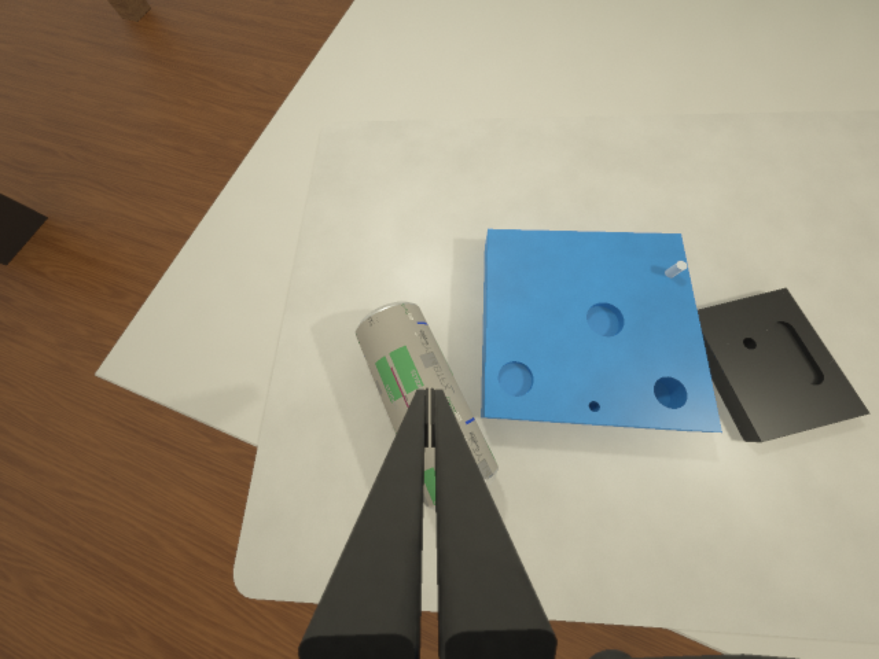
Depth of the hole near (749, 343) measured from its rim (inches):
0.3
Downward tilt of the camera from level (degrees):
72
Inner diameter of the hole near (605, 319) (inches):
1.1
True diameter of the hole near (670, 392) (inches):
0.9
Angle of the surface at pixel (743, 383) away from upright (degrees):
90
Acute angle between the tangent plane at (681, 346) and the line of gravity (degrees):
90
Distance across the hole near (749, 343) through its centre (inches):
0.4
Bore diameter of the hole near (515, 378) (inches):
1.0
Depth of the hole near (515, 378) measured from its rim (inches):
0.2
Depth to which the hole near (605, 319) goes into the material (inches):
0.3
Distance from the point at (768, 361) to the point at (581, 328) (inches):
5.6
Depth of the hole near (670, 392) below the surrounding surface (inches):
0.7
